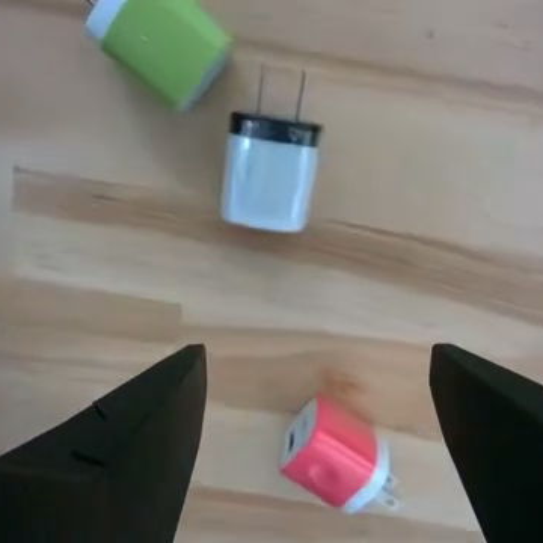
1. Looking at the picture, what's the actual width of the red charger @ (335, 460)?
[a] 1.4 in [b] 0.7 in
[a] 1.4 in
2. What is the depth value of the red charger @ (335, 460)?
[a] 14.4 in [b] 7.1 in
[b] 7.1 in
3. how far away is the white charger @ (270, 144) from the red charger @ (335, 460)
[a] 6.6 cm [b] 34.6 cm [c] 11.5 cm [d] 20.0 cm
[c] 11.5 cm
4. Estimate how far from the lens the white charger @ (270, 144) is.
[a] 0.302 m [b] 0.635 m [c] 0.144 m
[c] 0.144 m
